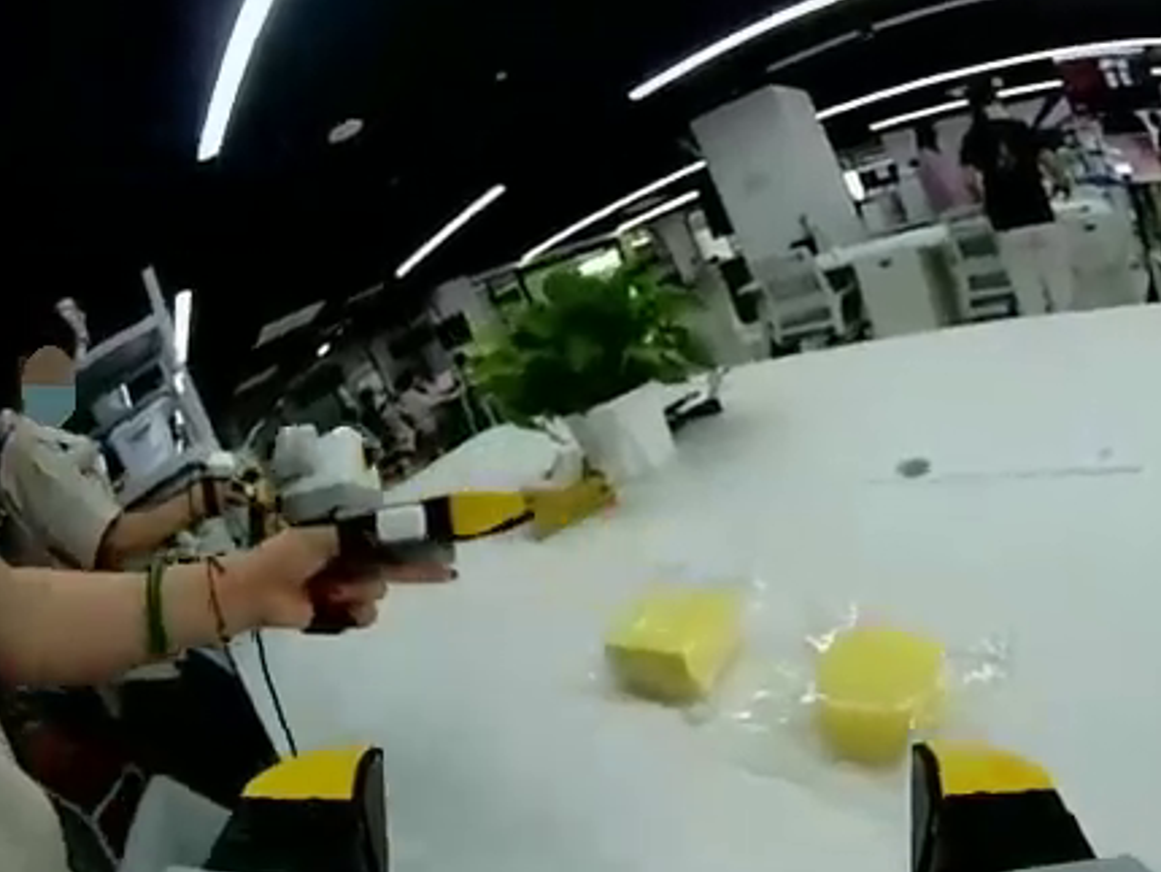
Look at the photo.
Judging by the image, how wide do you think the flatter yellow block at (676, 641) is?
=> 9.5 centimeters
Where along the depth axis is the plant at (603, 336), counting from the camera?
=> 77.7 centimeters
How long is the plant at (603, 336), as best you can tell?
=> 36.6 centimeters
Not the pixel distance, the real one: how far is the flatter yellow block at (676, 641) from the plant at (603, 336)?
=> 51.1 centimeters
